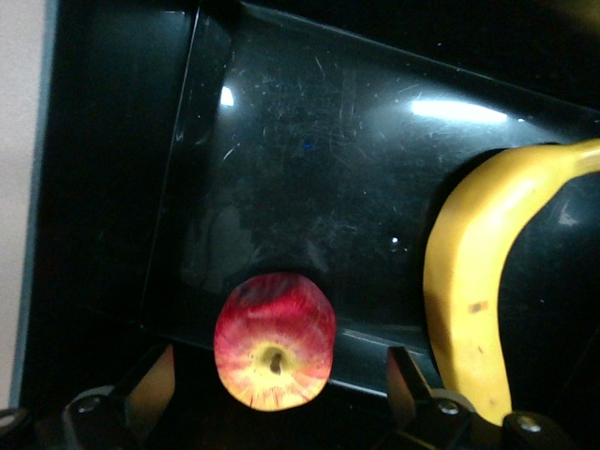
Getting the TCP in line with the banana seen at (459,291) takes 9.5 centimeters right and 2.6 centimeters up.
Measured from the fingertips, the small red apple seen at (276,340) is 1.7 centimeters away.
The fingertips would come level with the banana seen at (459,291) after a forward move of 3.4 centimeters.
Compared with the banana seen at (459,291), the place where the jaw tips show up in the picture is lower.
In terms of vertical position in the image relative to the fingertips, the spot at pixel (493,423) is further down.
